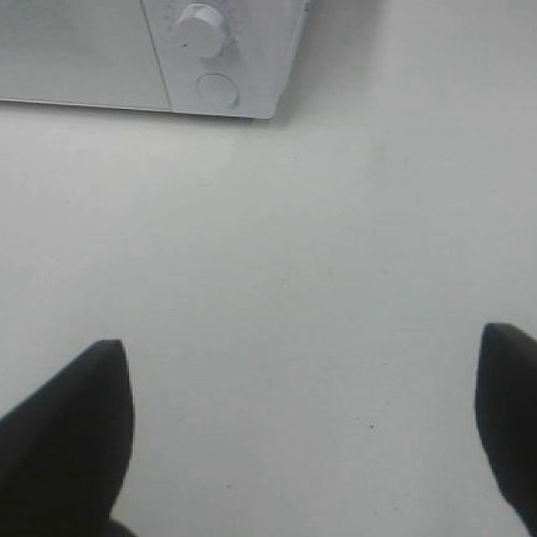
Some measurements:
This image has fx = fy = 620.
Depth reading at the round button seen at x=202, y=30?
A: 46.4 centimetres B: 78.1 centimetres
A
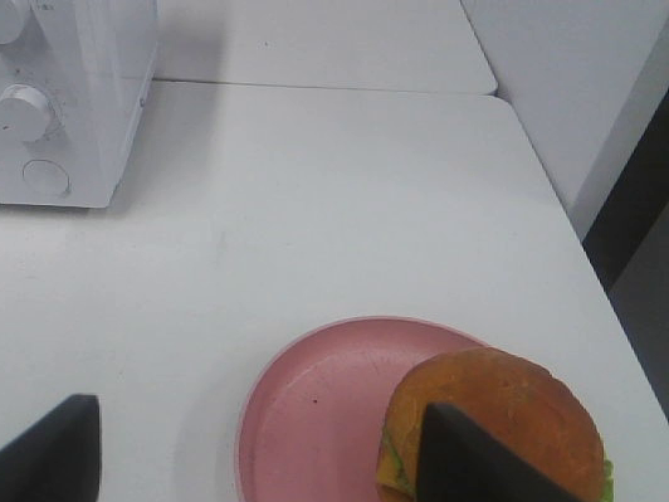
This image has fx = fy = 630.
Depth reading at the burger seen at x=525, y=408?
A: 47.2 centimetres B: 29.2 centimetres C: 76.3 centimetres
B
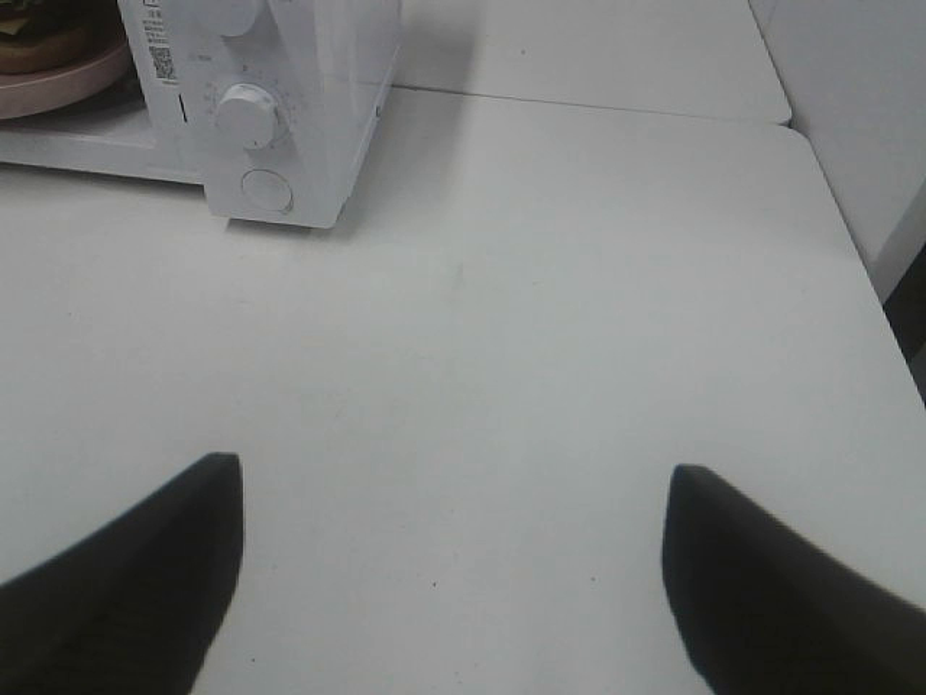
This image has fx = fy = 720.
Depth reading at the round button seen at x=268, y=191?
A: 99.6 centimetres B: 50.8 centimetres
B
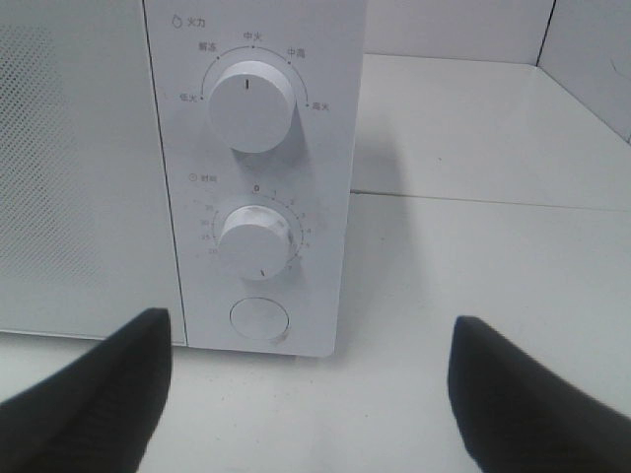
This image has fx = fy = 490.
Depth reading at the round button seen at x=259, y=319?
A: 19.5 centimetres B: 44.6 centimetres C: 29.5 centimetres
C
